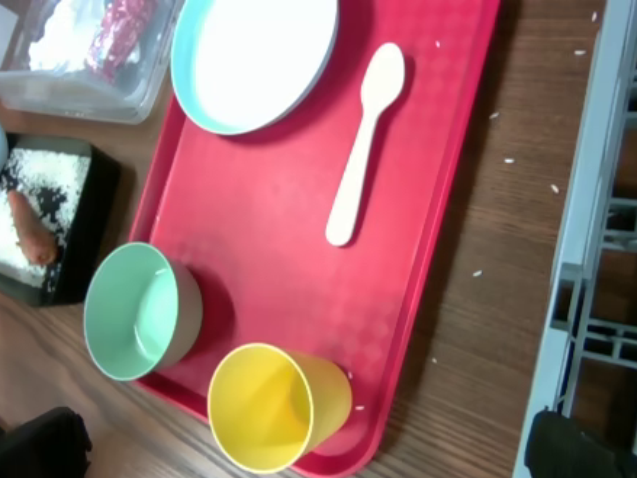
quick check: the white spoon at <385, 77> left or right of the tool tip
right
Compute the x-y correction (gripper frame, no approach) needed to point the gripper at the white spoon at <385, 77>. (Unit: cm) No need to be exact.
right: 6 cm and up: 5 cm
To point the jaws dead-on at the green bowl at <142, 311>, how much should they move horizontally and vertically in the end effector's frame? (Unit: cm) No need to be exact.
left: 16 cm and down: 16 cm
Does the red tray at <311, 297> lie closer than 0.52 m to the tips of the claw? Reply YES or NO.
YES
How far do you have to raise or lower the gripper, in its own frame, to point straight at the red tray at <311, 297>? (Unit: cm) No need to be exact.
down: 11 cm
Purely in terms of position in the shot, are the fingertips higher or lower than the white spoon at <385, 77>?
lower
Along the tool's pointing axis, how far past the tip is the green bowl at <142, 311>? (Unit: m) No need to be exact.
0.32 m
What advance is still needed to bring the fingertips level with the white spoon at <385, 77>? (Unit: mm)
316 mm
